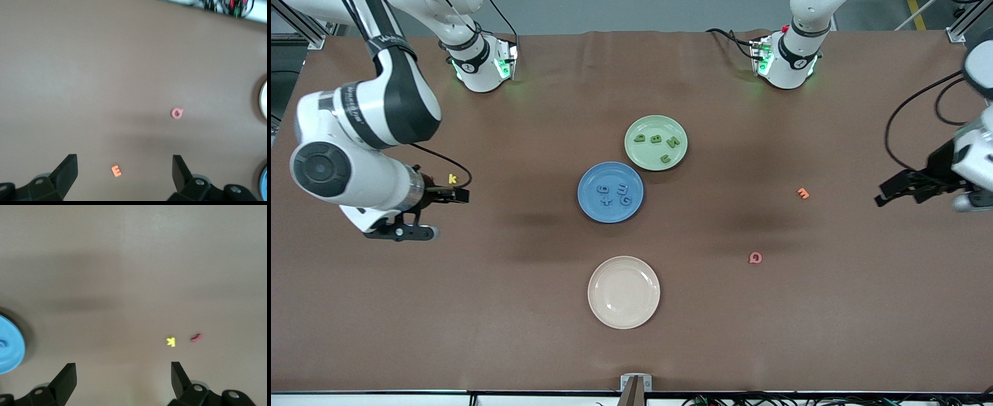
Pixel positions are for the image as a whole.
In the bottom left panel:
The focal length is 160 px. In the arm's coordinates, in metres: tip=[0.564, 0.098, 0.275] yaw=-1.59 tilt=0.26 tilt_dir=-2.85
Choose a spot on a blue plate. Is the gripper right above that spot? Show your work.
Blue plate: pixel (9, 347)
Going straight down, the gripper lands at: (120, 291)
Error right in the image ≈ -0.310 m
Error up in the image ≈ -0.144 m
Image right, in the arm's axes = (cos(yaw), sin(yaw)) = (cos(-1.59), sin(-1.59)) = (-0.019, -1.000)
Image up, in the arm's axes = (-sin(yaw), cos(yaw)) = (1.000, -0.019)
Move = error right × image right + error up × image up = -0.310 × (-0.019, -1.000) + (-0.144) × (1.000, -0.019) = (-0.138, 0.313) m
Goal = tip + move = (0.564, 0.098) + (-0.138, 0.313) = (0.426, 0.411) m
Distance to move = √((-0.138)² + 0.313²) = 0.342 m
Lined up (within 0.02 m)? 0.342 ≥ 0.02, so no
